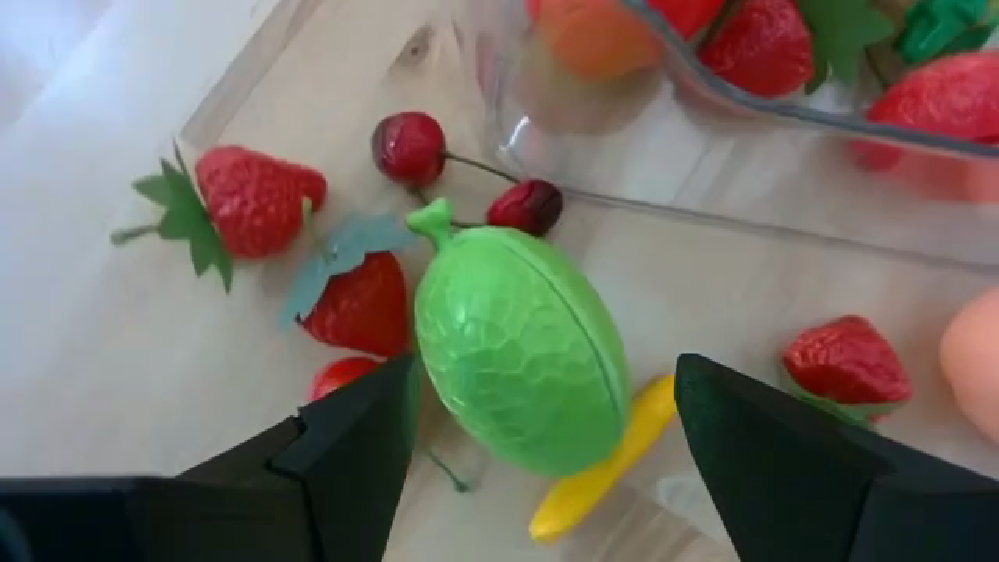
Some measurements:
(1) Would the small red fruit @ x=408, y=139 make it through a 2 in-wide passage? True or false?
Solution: true
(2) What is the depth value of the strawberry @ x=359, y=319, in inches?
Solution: around 5.2 in
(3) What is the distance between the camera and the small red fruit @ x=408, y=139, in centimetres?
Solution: around 14.8 cm
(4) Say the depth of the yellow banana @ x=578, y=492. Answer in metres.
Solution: around 0.148 m
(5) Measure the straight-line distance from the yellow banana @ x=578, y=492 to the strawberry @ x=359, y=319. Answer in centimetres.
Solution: around 8.1 cm
